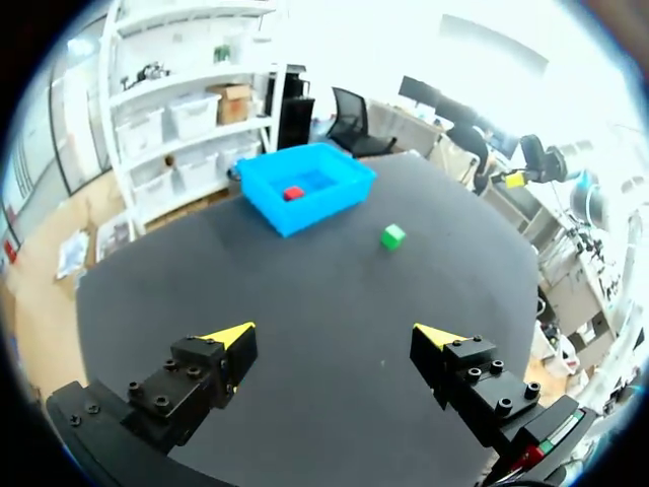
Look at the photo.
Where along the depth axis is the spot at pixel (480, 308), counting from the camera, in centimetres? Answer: about 32.9 centimetres
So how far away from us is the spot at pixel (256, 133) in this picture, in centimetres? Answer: about 155.2 centimetres
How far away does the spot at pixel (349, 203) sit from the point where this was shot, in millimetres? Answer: about 434 millimetres
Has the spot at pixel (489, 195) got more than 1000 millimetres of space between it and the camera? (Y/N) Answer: Y
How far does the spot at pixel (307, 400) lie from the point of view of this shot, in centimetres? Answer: about 19.4 centimetres
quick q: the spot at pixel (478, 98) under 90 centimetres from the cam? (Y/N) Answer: N
